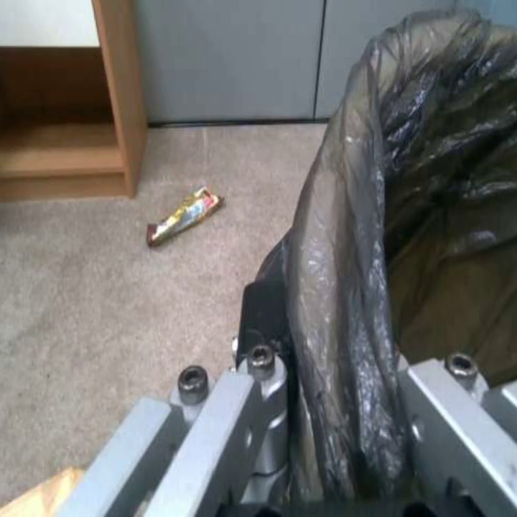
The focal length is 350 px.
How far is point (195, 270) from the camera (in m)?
0.763
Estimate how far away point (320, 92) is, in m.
1.149
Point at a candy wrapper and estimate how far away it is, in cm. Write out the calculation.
Pixel: (200, 203)
Endpoints: (147, 242), (214, 194)
Size in pixels = sqrt((214 - 147)^2 + (242 - 194)^2) = 82 px
Physical size: about 18.7 cm
Distance = focal length * physical size / size in pixels = 350 * 18.7 / 82 = 79.8 cm
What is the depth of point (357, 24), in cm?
105.4
